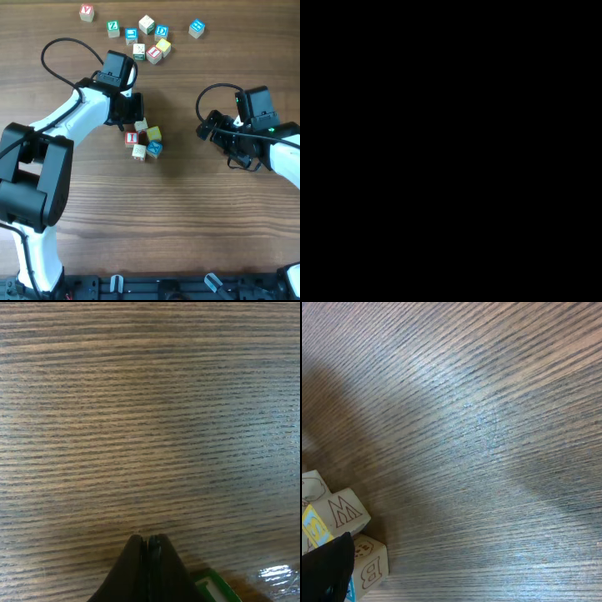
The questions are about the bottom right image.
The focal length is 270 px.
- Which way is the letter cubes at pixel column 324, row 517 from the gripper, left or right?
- Left.
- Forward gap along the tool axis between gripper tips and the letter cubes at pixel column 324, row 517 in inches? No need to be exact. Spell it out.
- Three inches.
